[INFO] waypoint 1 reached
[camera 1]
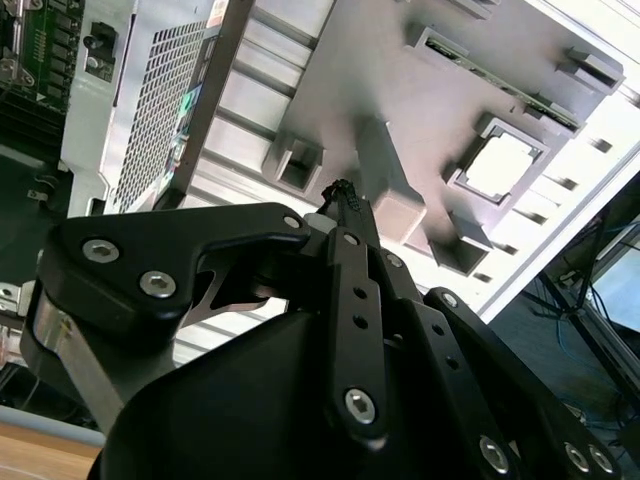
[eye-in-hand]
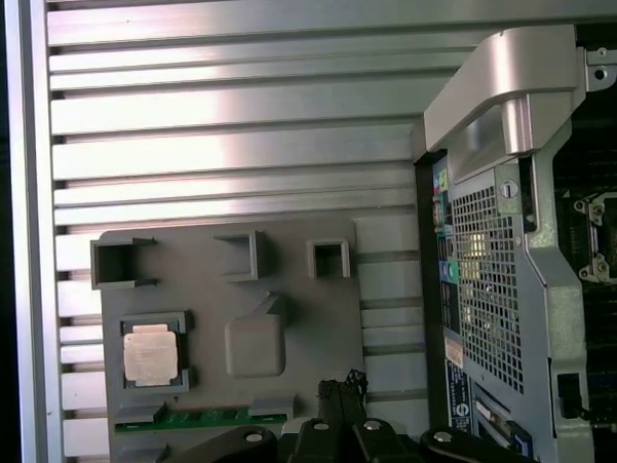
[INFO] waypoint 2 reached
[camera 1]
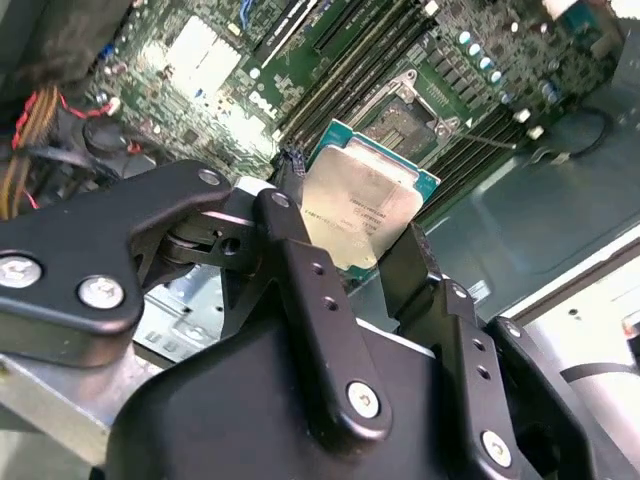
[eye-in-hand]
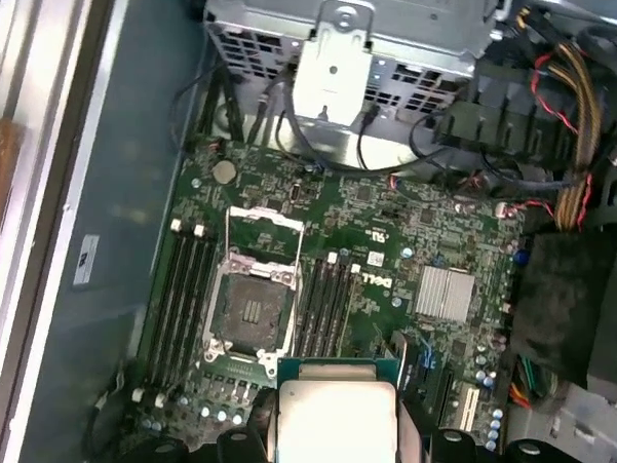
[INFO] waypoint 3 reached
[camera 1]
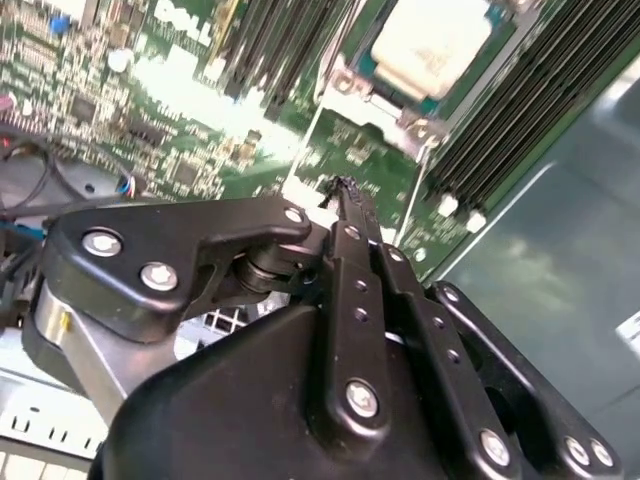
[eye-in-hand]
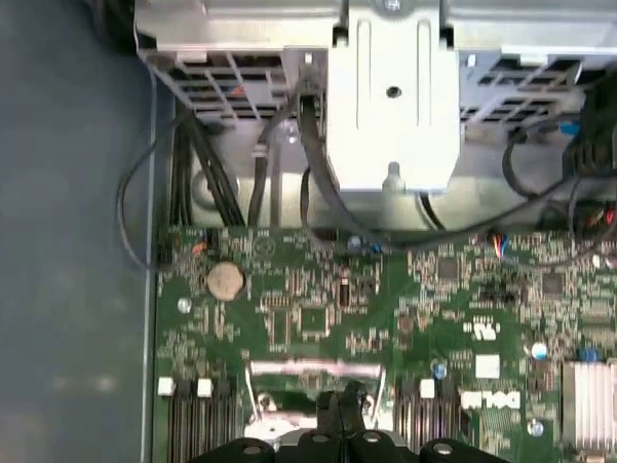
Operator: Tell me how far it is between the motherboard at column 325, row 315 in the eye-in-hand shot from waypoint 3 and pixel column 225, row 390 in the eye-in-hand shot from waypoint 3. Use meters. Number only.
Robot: 0.066
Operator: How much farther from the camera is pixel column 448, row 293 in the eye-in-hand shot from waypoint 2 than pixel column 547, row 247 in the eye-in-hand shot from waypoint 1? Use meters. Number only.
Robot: 0.150
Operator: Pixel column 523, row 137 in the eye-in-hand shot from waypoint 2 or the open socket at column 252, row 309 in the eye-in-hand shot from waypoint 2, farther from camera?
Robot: open socket at column 252, row 309 in the eye-in-hand shot from waypoint 2
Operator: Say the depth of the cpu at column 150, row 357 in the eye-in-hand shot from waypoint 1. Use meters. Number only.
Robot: 0.327
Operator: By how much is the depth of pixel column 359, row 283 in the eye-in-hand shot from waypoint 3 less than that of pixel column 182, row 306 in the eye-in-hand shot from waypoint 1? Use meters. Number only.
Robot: 0.120
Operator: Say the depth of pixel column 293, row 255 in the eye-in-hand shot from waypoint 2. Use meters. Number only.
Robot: 0.358
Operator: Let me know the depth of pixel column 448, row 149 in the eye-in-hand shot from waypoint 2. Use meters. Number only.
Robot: 0.337
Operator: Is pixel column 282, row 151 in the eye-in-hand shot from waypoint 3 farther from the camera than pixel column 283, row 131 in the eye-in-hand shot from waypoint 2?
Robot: No.
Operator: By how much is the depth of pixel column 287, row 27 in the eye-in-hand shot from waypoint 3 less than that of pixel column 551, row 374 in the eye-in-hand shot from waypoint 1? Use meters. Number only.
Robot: 0.025
